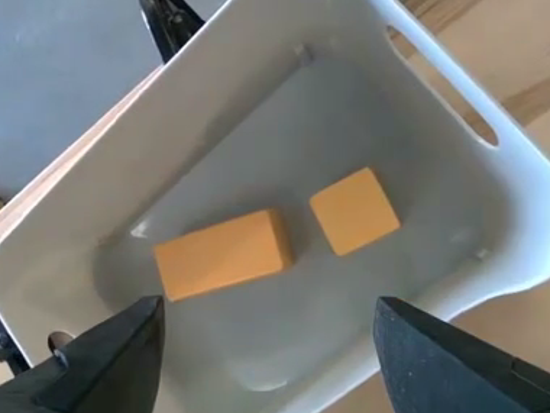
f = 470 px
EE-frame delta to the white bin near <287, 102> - 16 mm to the right, 39 mm up, 153 mm forward
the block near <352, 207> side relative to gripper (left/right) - right
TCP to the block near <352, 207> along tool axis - 99 mm
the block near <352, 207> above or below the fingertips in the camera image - above
